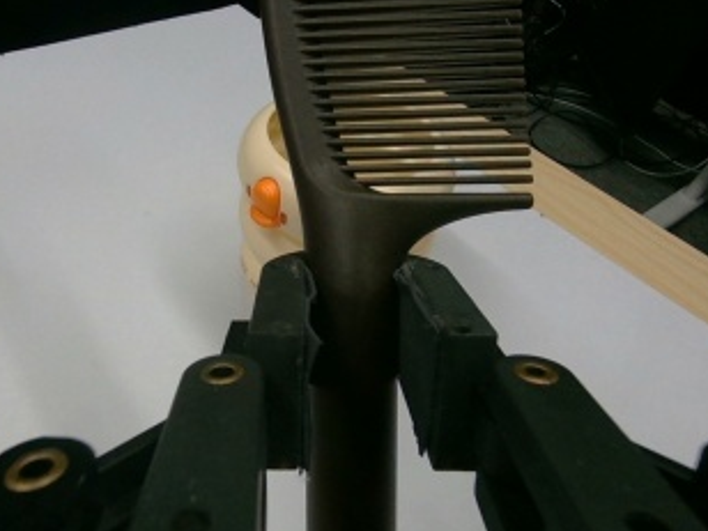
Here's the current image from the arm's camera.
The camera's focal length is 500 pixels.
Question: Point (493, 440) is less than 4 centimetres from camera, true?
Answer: no

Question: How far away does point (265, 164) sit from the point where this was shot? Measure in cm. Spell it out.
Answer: twenty-one centimetres

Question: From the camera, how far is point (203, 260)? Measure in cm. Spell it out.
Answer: twenty-nine centimetres

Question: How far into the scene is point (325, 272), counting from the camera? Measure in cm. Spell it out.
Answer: ten centimetres

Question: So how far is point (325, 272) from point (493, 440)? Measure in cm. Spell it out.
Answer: four centimetres

